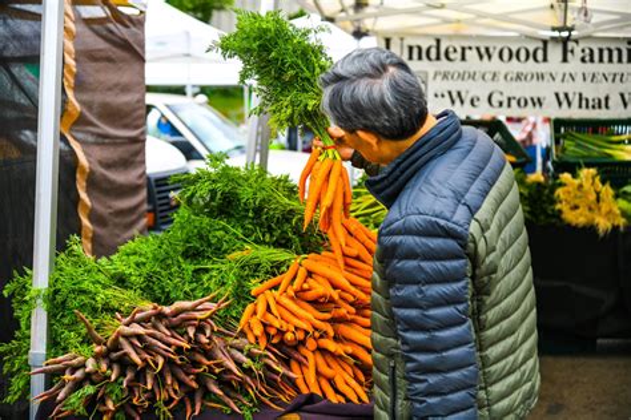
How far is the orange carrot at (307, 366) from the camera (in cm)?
306.1
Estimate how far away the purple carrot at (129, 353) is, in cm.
275.5
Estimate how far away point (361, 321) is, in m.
3.27
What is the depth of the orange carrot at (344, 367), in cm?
318.0
